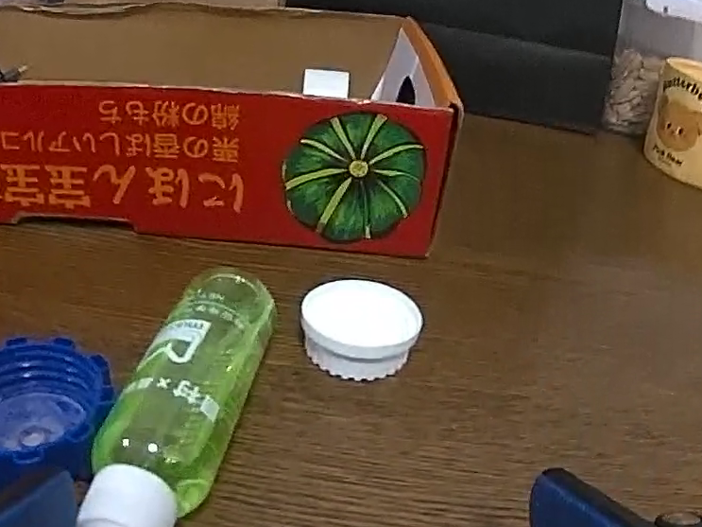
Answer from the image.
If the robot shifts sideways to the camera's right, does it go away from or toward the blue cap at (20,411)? away from
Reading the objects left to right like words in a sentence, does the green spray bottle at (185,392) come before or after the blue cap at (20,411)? after
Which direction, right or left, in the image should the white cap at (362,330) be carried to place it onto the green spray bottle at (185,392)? left
